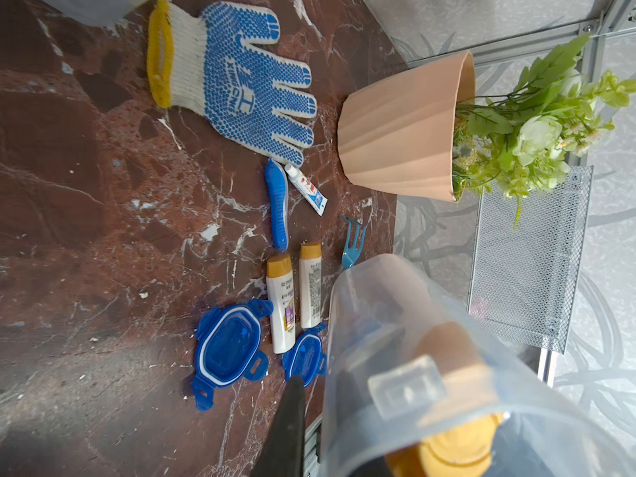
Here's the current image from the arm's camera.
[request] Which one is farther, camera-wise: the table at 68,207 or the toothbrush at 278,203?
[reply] toothbrush
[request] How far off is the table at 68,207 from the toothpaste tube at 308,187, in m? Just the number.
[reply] 0.25
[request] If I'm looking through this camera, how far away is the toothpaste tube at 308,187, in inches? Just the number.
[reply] 15
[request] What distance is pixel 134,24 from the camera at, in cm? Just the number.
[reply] 20
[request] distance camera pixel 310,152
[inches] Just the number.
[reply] 16
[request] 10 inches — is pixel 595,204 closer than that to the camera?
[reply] No.
